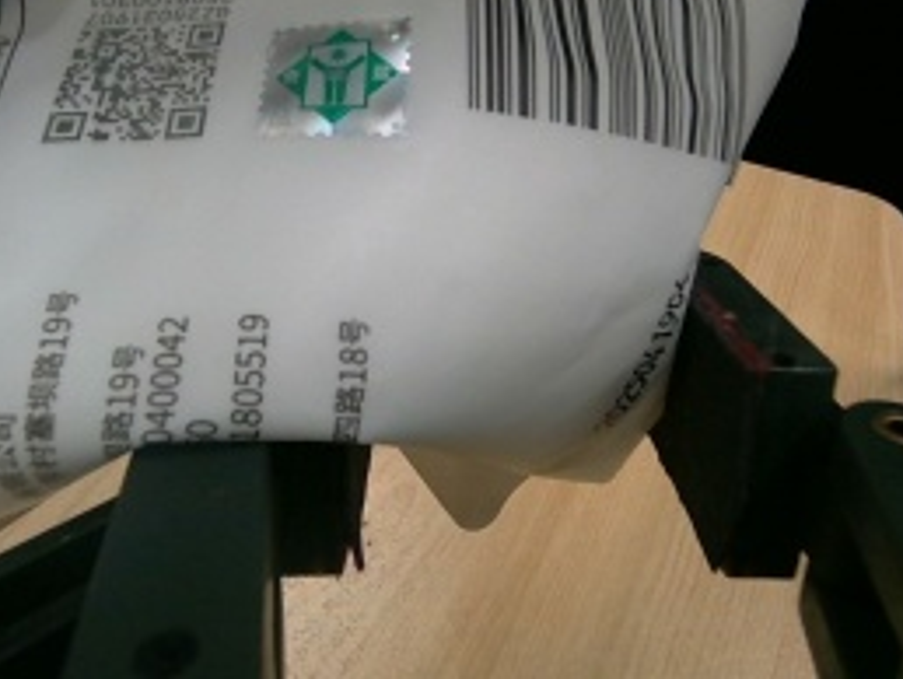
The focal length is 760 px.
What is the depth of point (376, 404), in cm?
7.0
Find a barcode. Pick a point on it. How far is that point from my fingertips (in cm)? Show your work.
Where the fingertips would meet: pixel (499, 309), depth ≈ 11.4 cm
Barcode: pixel (607, 15), depth ≈ 7.6 cm
Forward = object depth - fingertip depth = 7.6 - 11.4 = -3.8 cm
Right of the fingertips ≈ 0.8 cm
Down from the fingertips ≈ -3.2 cm
Straight-line distance = √(forward² + right² + down²) = √((-3.8)² + 0.8² + (-3.2)²) = 5.0 cm
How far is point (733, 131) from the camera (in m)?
0.078
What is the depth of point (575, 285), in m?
0.074
